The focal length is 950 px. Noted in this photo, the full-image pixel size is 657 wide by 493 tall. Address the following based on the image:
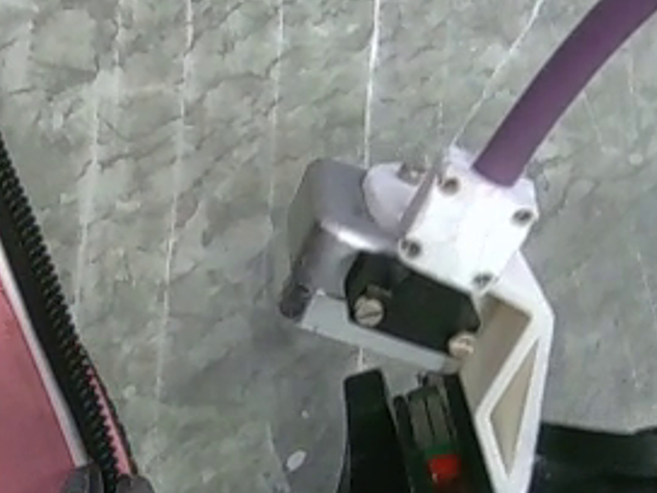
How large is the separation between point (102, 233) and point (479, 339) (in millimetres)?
126

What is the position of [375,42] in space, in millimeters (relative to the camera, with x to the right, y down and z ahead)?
(15, -70, 350)

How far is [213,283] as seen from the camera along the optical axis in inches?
11.58

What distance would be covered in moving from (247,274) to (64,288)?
64mm

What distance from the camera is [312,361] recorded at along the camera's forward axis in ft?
1.034

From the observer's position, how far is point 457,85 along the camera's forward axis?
37.3 cm

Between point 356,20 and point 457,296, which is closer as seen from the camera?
point 457,296

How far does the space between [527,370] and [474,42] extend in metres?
0.219

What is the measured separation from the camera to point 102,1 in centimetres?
28.2

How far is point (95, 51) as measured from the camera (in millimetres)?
278

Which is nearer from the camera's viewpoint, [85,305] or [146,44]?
[85,305]

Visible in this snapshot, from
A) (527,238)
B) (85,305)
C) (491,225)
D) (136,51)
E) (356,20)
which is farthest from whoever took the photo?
(527,238)

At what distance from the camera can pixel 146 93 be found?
11.32 inches

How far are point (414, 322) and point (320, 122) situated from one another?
15.6cm

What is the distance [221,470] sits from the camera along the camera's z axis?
28.7 cm

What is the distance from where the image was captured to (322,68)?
0.333 meters

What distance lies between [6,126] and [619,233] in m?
0.270

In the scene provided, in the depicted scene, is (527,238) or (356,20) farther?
(527,238)

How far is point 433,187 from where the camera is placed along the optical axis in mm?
174

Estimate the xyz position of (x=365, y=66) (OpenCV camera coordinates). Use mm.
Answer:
(11, -61, 346)

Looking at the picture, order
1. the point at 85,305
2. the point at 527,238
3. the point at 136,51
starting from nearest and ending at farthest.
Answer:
the point at 85,305 → the point at 136,51 → the point at 527,238

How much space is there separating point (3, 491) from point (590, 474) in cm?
12.8

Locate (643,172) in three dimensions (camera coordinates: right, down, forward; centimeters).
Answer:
(13.2, -2.9, 44.2)
